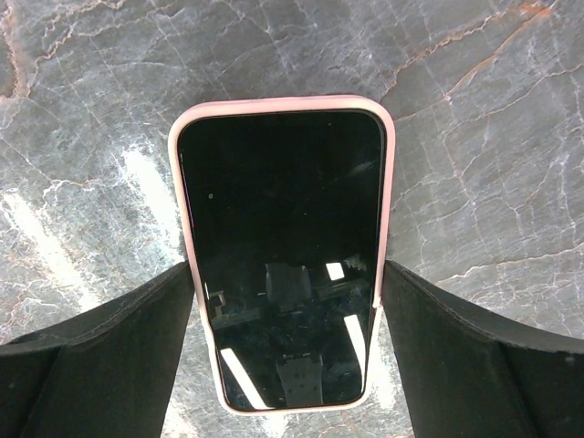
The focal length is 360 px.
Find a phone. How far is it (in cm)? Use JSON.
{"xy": [284, 229], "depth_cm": 13.4}
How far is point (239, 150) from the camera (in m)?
0.120
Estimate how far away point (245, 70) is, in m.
0.118
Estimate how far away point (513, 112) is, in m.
0.127
